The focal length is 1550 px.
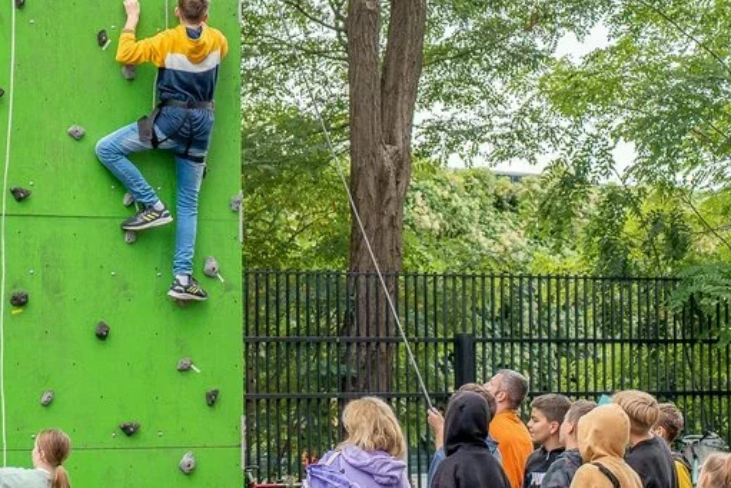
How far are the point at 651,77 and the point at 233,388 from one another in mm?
9044

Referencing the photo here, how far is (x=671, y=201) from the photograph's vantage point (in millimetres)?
19479

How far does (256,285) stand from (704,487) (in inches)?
340

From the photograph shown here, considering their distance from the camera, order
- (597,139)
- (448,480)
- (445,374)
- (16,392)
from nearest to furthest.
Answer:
(448,480) < (16,392) < (445,374) < (597,139)

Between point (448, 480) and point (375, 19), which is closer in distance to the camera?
point (448, 480)

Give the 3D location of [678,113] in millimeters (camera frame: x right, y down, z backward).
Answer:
(3465, -1436, -17300)

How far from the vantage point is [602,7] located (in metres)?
19.8

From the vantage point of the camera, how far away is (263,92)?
21.0 metres

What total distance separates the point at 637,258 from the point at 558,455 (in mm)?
11111

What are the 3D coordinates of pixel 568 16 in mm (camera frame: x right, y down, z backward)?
(2679, -2995, -20689)

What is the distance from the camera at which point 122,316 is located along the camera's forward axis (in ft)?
33.0

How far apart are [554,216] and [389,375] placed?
16.9ft

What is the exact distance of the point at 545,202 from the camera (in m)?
20.4

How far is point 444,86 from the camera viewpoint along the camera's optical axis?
2197 centimetres

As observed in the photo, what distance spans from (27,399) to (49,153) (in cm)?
157

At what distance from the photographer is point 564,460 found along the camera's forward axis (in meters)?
8.23

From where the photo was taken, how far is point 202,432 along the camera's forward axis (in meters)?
10.2

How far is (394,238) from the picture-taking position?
17.7 m

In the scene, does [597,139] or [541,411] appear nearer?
[541,411]

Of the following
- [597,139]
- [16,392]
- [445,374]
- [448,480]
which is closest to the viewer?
[448,480]

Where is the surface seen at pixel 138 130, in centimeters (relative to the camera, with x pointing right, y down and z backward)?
(-145, -72, -997)

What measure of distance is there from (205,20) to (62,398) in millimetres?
2589
